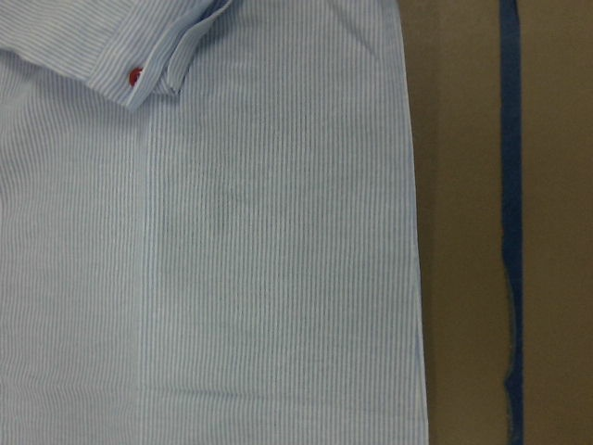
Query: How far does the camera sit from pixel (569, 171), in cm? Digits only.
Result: 21.3
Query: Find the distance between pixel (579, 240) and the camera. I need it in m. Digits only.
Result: 0.211
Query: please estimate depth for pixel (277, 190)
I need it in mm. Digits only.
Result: 238
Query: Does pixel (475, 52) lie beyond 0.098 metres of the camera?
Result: yep
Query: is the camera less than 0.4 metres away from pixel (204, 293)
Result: yep
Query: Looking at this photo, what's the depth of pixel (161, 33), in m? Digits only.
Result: 0.243
